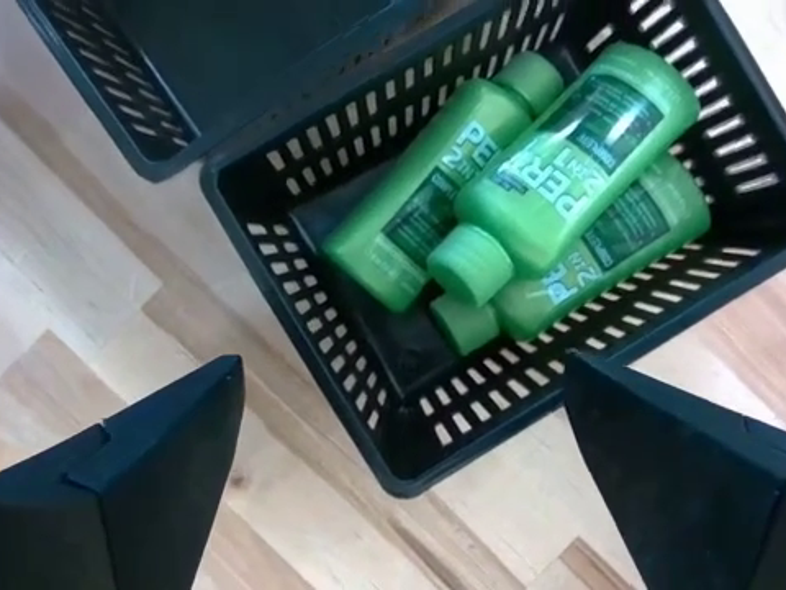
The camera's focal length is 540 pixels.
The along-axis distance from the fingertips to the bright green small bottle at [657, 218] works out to 3.0 inches.
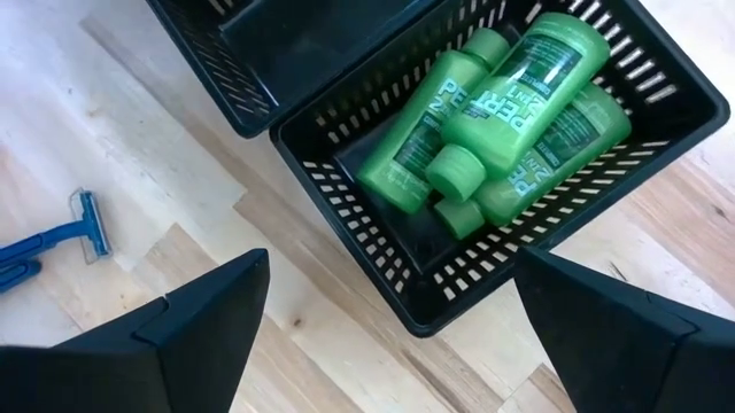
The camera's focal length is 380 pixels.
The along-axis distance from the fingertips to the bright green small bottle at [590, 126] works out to 3.1 inches.
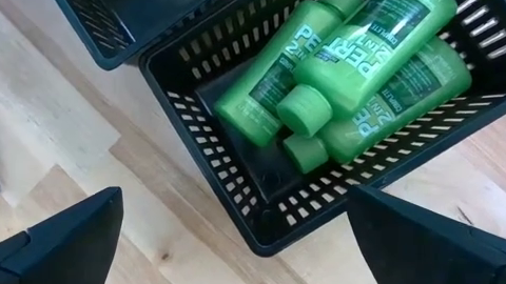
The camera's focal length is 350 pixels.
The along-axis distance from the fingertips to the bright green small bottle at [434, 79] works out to 3.0 inches.
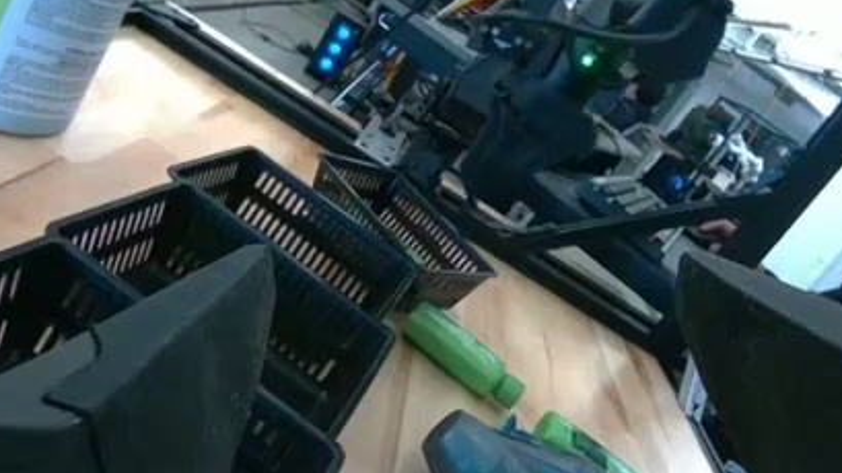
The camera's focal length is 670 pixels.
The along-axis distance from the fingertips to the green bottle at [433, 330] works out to 13.1 inches.
